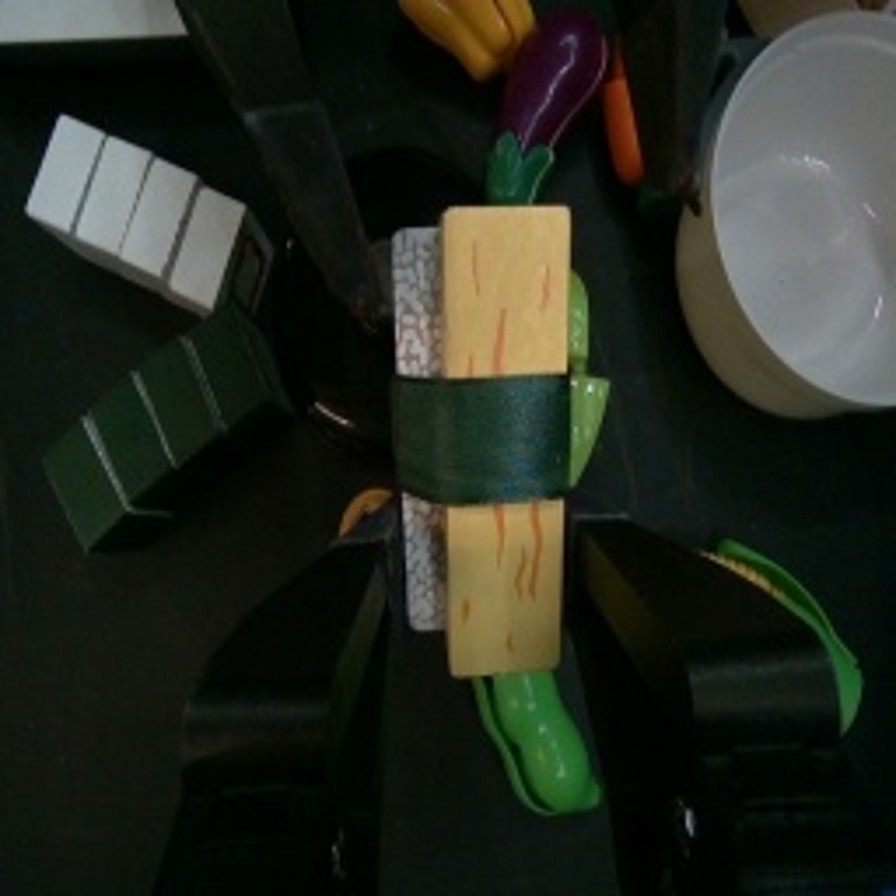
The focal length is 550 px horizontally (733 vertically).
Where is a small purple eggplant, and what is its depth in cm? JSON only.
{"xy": [561, 68], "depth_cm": 22.8}
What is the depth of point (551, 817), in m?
0.226
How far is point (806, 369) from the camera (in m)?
0.239
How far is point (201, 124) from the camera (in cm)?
26.4
